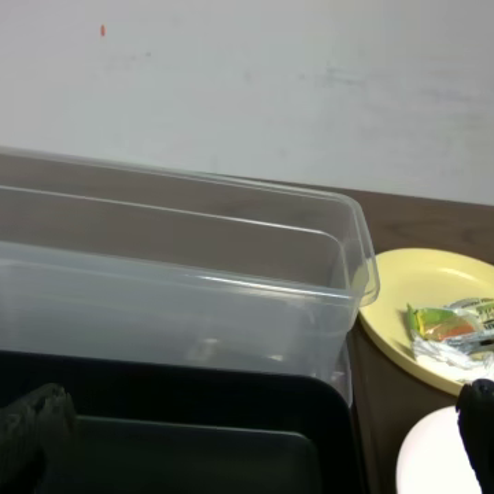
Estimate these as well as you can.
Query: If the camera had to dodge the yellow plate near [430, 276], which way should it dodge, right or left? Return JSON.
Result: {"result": "left"}
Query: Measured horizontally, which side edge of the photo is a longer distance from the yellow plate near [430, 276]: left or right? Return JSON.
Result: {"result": "left"}
